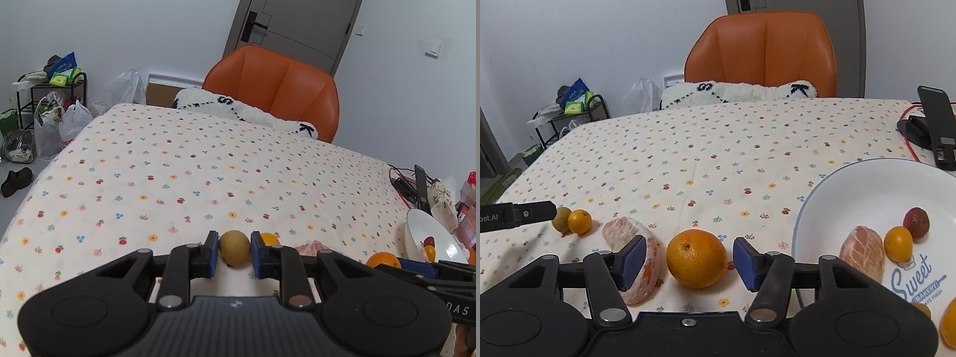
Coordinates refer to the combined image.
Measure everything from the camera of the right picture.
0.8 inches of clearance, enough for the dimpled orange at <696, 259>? No.
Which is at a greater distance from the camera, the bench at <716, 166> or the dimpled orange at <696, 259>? bench
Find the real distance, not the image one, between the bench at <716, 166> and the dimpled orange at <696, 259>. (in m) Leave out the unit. 0.152
